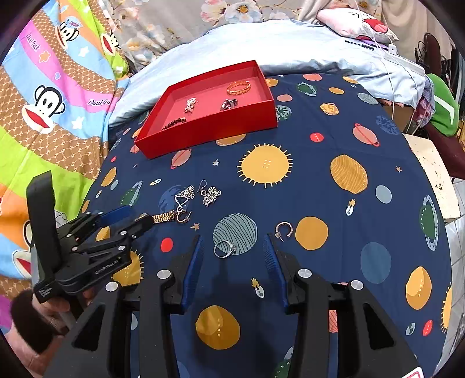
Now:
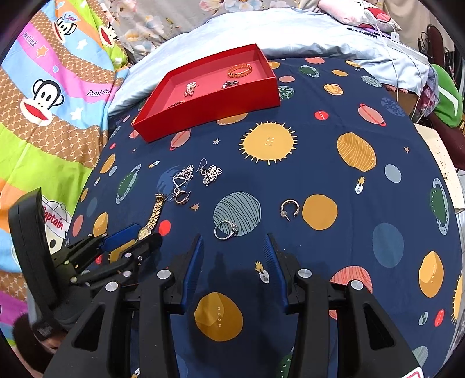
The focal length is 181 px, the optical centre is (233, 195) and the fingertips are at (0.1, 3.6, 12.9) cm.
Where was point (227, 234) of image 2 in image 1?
[226, 253]
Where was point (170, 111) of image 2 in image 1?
[171, 130]
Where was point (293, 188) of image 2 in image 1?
[288, 210]
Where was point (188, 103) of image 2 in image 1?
[189, 123]
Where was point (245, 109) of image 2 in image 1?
[244, 130]
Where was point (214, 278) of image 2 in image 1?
[214, 292]
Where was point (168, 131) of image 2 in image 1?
[169, 149]
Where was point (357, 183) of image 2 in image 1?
[348, 205]
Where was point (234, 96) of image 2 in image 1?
[233, 117]
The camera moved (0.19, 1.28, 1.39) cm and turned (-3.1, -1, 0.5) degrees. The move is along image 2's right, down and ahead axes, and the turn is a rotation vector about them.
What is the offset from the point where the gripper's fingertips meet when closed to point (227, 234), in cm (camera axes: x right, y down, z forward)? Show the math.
In image 1: (226, 253)
Lens distortion: small
With the camera's turn undone = (226, 253) rotated by (3.1, 1, -0.5) degrees = (230, 242)
Parallax in y = 242 - 234 = 8 px, too small to triangulate
Depth ~ 17.1 cm
Right of the camera = (x - centre x) * depth / focal length = (227 - 233) * 17.1 / 181 = -0.6 cm
Down from the camera = (y - centre y) * depth / focal length = (234 - 195) * 17.1 / 181 = 3.7 cm
Offset = (right, down, depth) - fingertips = (-0.6, 3.7, 17.1) - (0.1, 3.6, 12.9) = (-0.7, 0.1, 4.2) cm
Between the fingers? no
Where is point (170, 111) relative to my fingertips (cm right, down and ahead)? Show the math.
In image 1: (171, 130)
Lens distortion: too large to triangulate
Depth ~ 23.9 cm
Right of the camera ~ -9.5 cm
Down from the camera ~ -12.7 cm
Offset = (right, down, depth) - fingertips = (-9.5, -12.7, 23.9) - (0.1, 3.6, 12.9) = (-9.6, -16.3, 11.0) cm
Between the fingers? no
